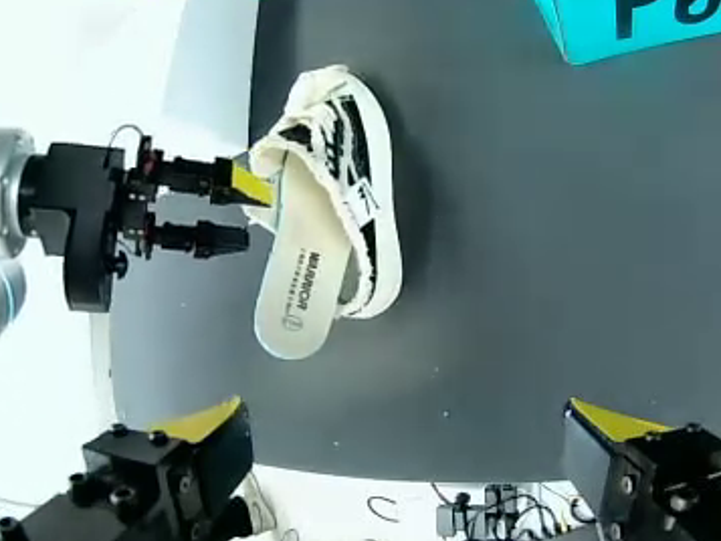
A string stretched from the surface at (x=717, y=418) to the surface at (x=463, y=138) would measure 0.333 meters.
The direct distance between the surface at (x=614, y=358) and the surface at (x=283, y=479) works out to 1.418 meters.
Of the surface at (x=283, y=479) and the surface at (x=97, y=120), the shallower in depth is the surface at (x=97, y=120).
